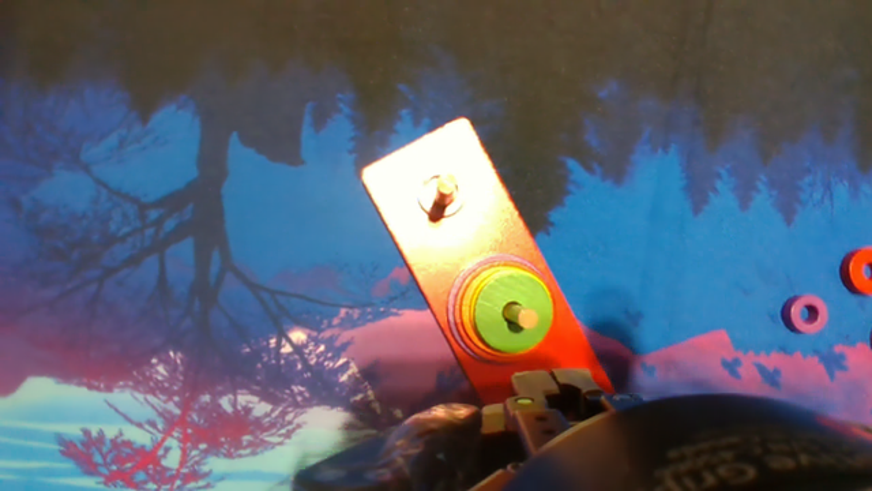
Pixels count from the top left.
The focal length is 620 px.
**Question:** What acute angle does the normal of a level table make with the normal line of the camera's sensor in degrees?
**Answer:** 3

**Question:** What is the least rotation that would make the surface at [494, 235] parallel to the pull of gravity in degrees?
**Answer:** 84

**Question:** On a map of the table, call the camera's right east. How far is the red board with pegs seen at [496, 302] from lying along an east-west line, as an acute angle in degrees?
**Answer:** 62

